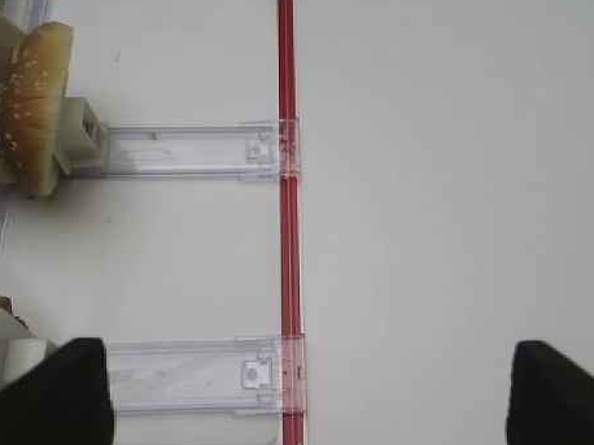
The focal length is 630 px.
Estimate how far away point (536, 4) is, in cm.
43.8
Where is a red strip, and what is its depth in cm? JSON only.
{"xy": [288, 113], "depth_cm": 39.3}
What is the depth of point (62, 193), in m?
0.36
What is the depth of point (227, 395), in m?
0.32
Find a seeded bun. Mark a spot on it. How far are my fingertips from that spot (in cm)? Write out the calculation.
Where the fingertips would meet: at (309, 389), depth ≈ 11.9 cm
Seeded bun: at (31, 91), depth ≈ 29.5 cm
Ahead = object depth - fingertip depth = 29.5 - 11.9 = 17.6 cm
Right of the fingertips ≈ -12.9 cm
Down from the fingertips ≈ -9.0 cm
Total distance = √(ahead² + right² + down²) = √(17.6² + (-12.9)² + (-9.0)²) = 23.6 cm
